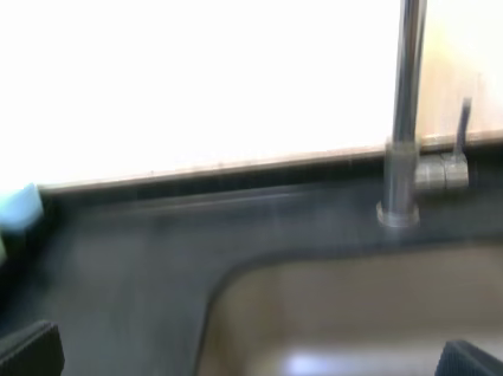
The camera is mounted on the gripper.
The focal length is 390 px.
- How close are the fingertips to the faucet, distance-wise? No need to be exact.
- 40 cm.
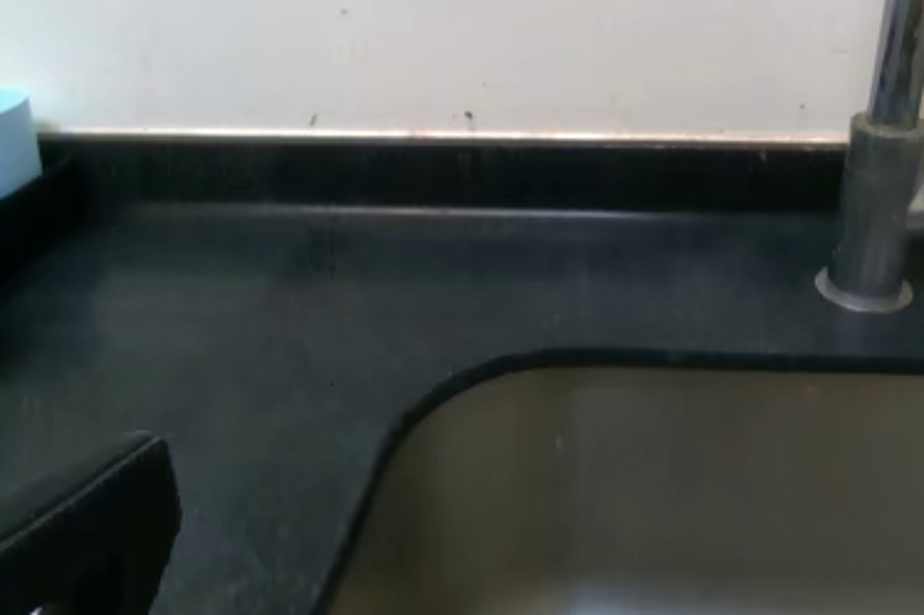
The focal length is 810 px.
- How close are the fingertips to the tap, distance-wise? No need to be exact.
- 33 cm.
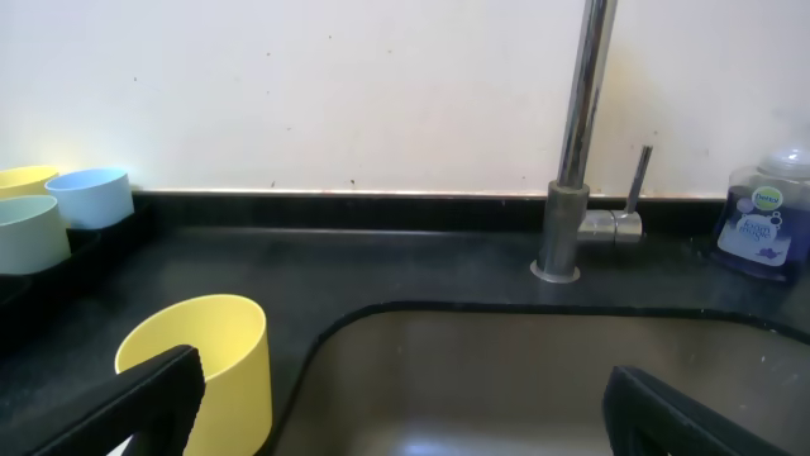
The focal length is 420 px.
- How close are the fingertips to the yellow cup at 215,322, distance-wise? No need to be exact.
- 21 cm.
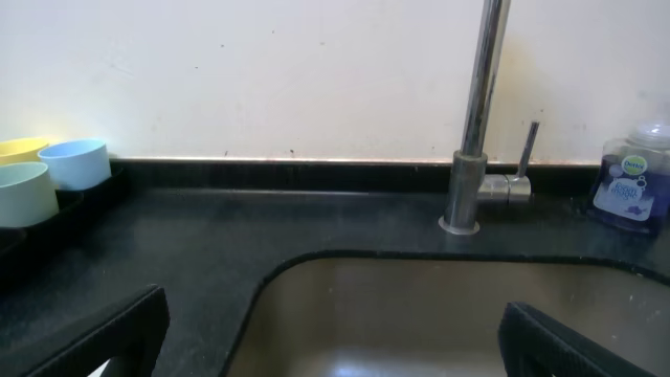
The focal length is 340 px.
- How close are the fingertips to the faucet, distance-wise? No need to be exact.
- 33 cm.
